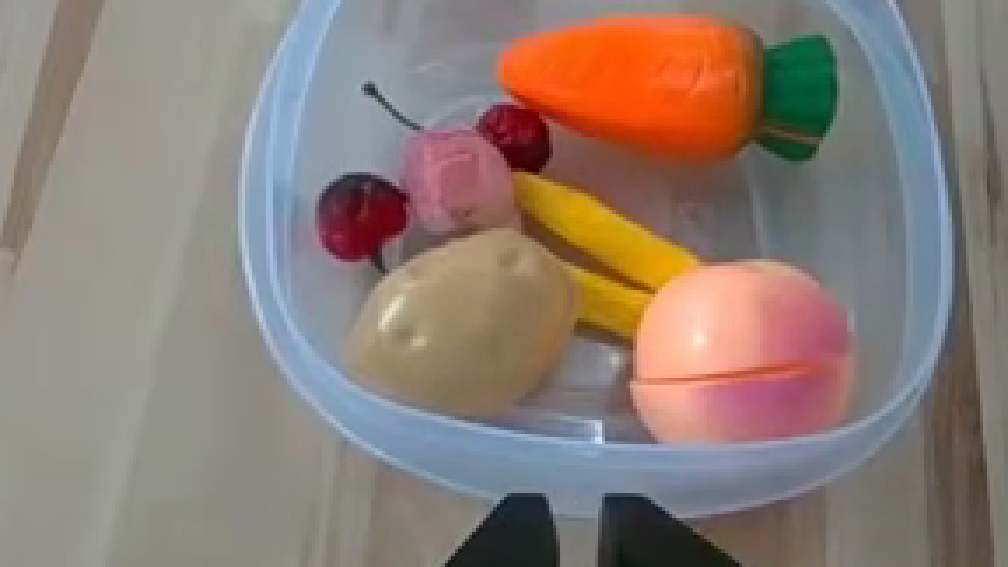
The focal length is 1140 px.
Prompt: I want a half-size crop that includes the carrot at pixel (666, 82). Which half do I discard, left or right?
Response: left

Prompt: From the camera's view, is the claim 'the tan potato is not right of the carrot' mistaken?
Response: no

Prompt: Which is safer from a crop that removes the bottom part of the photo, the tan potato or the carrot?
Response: the carrot

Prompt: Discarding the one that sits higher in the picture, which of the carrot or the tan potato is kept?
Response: the tan potato

